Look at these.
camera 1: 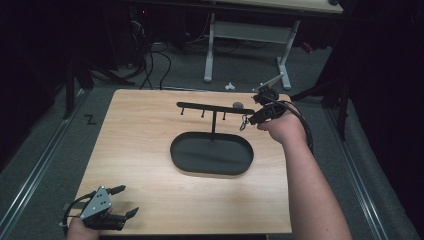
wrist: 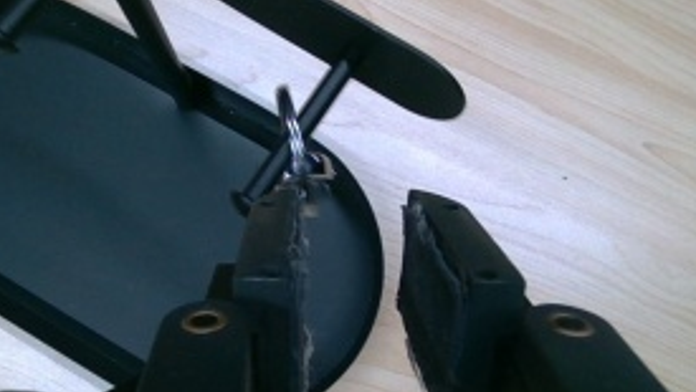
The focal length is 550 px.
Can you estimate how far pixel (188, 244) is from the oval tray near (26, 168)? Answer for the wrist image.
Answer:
0.101 metres.
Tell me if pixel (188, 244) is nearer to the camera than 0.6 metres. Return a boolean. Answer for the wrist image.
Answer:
True
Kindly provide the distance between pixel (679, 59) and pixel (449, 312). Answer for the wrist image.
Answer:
0.330 metres.
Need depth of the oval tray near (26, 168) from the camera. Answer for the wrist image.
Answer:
0.293 metres.
